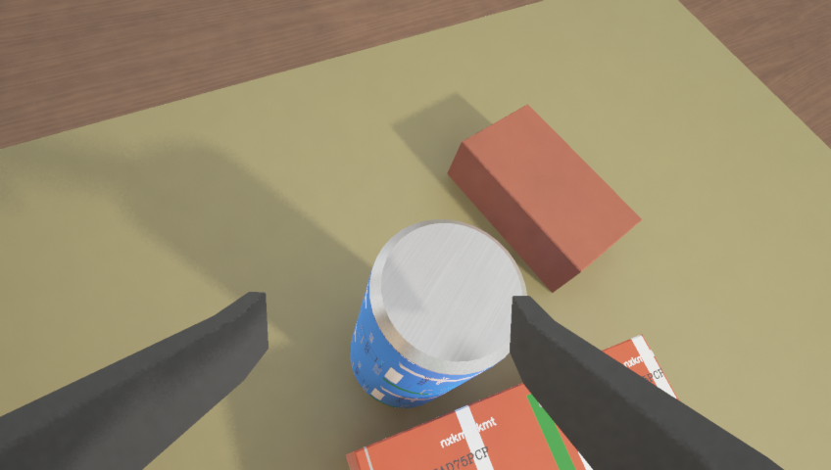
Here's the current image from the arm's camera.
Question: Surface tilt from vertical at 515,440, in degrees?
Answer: 90

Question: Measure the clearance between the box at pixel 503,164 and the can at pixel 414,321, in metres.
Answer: 0.08

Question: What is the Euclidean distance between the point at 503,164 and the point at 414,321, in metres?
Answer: 0.18

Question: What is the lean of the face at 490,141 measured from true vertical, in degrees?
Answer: 90

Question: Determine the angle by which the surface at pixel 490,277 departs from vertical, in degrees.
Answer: 90

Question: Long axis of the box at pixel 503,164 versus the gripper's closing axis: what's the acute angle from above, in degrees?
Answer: 50

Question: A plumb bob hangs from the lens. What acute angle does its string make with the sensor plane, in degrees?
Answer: 61

